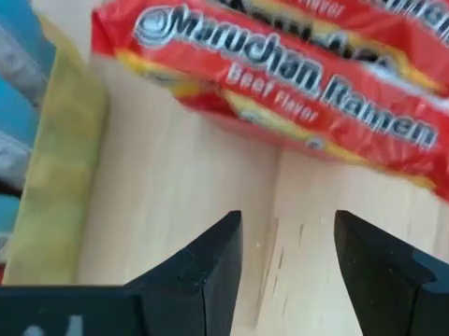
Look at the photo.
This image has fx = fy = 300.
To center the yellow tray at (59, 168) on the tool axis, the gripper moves 5 inches left and 0 inches up.
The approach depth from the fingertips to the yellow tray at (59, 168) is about 2 inches.
